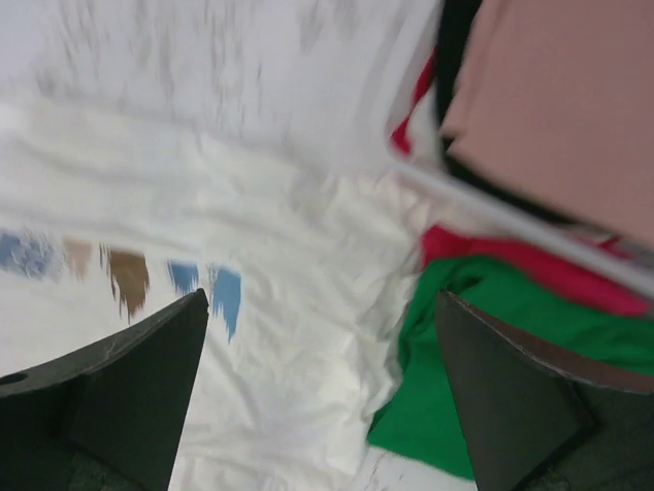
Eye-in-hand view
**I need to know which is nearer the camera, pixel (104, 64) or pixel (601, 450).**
pixel (601, 450)

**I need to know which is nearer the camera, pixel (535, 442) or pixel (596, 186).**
pixel (535, 442)

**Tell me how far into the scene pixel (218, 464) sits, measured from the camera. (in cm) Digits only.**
36.4

